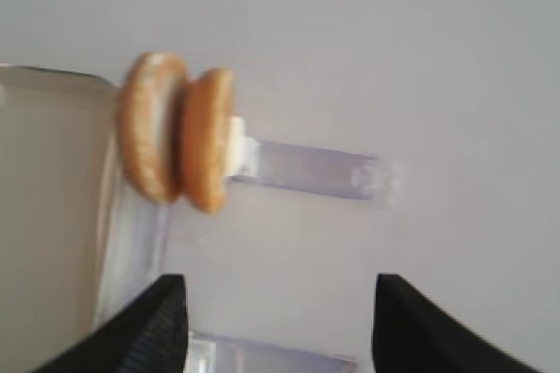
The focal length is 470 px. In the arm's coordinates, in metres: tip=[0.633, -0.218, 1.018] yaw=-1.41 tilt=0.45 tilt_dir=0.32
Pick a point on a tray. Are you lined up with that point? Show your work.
Tray: pixel (25, 234)
Where the gripper would land: (301, 264)
Gap right in the image ≈ -0.205 m
Gap up in the image ≈ 0.020 m
Image right, in the arm's axes = (cos(yaw), sin(yaw)) = (cos(-1.41), sin(-1.41)) = (0.160, -0.987)
Image up, in the arm's axes = (-sin(yaw), cos(yaw)) = (0.987, 0.160)
Move = gap right × image right + gap up × image up = -0.205 × (0.160, -0.987) + 0.020 × (0.987, 0.160) = (-0.013, 0.206) m
Goal = tip + move = (0.633, -0.218) + (-0.013, 0.206) = (0.620, -0.012) m
Length of the move = √((-0.013)² + 0.206²) = 0.206 m
Lined up (within 0.02 m)? 0.206 ≥ 0.02, so no
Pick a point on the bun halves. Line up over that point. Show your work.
Bun halves: pixel (176, 130)
Where the gripper would land: (301, 264)
Gap right in the image ≈ -0.074 m
Gap up in the image ≈ 0.083 m
Image right, in the arm's axes = (cos(yaw), sin(yaw)) = (cos(-1.41), sin(-1.41)) = (0.160, -0.987)
Image up, in the arm's axes = (-sin(yaw), cos(yaw)) = (0.987, 0.160)
Move = gap right × image right + gap up × image up = -0.074 × (0.160, -0.987) + 0.083 × (0.987, 0.160) = (0.070, 0.086) m
Goal = tip + move = (0.633, -0.218) + (0.070, 0.086) = (0.703, -0.132) m
Length of the move = √(0.070² + 0.086²) = 0.111 m
Lined up before moving (within 0.02 m)? 0.111 ≥ 0.02, so no
